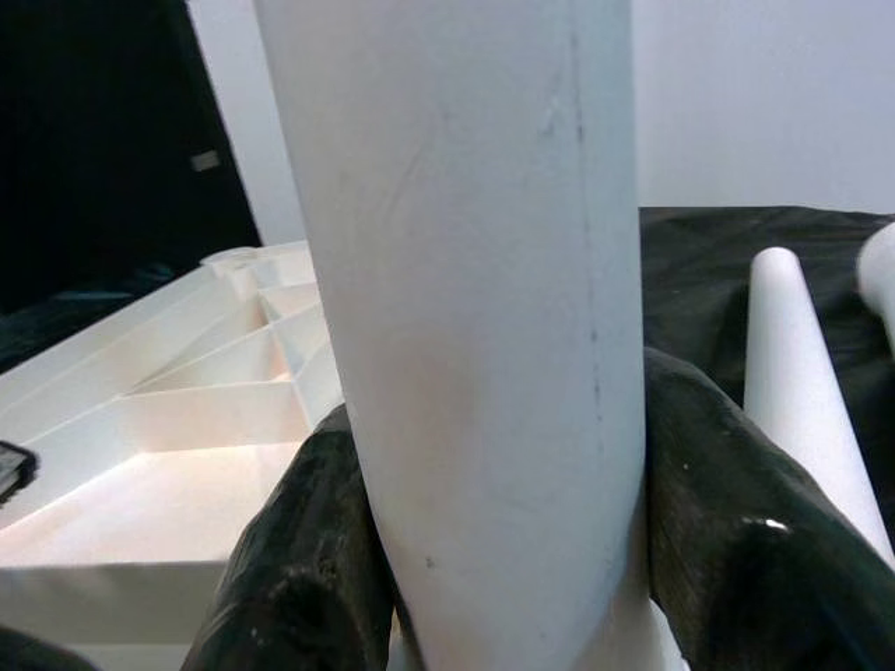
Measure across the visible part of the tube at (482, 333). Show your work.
Physical size ≈ 3.3 cm
Endpoints: (333, 345), (640, 322)
Size in pixels = √((640 - 333)² + (345 - 322)²) = 308 px
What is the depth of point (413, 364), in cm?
5.7
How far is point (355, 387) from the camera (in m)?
0.061
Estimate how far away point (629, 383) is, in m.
0.063
